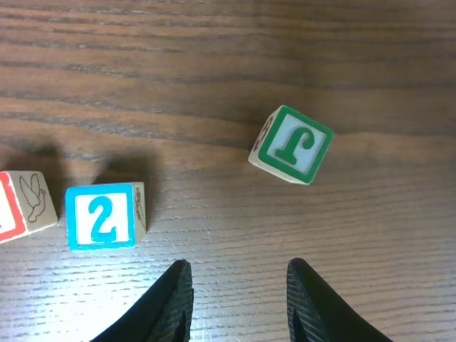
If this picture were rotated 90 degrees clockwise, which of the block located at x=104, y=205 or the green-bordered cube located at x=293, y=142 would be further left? the block
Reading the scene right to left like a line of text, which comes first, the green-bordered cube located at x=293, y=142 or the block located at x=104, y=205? the green-bordered cube
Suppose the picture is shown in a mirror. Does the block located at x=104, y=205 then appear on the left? no
